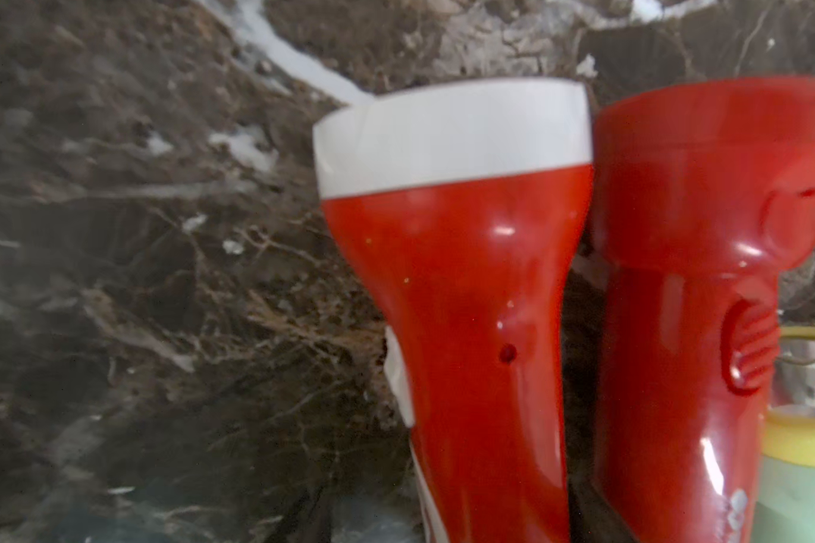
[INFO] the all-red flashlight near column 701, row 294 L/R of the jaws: right
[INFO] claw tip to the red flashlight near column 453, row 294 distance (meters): 0.060
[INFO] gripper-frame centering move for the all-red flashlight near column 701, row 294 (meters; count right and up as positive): (0.053, 0.048)
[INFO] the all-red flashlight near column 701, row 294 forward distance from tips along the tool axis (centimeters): 1.0
